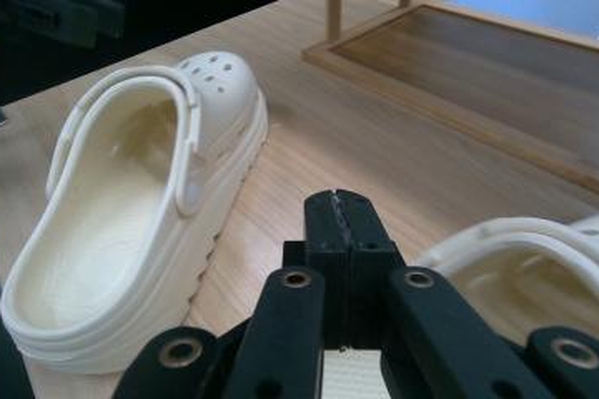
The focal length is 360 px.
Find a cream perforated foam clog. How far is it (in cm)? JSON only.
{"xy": [165, 128], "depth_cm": 28.7}
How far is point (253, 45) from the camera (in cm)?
46.1
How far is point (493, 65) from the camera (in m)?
0.38
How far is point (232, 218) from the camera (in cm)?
26.8
